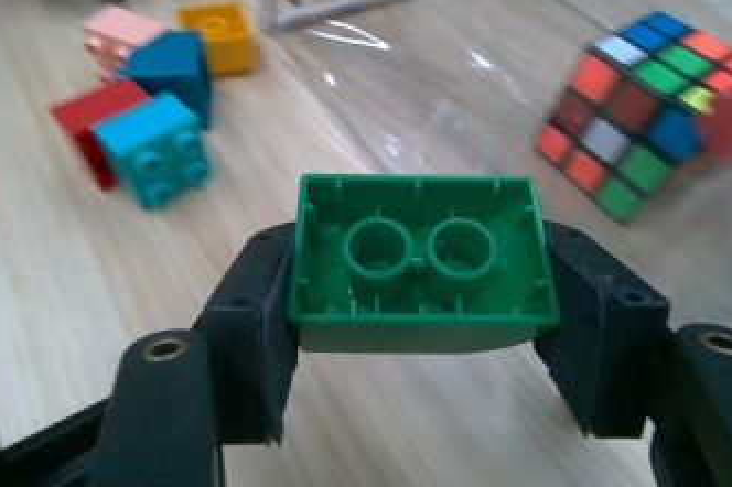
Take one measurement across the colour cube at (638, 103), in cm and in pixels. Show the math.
True span ≈ 5.4 cm
Edge pixels: (582, 59), (700, 152)
Span in pixels = sqrt((700 - 582)^2 + (152 - 59)^2) = 150 px
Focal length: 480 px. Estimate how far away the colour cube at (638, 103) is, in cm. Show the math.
Depth = focal length * true span / span in pixels = 480 * 5.4 / 150 = 17.3 cm
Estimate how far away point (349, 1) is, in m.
0.285
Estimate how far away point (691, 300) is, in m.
0.184
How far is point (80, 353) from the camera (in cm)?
15.3
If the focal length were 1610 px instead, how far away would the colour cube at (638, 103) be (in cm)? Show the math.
Depth = focal length * true span / span in pixels = 1610 * 5.4 / 150 = 58.0 cm
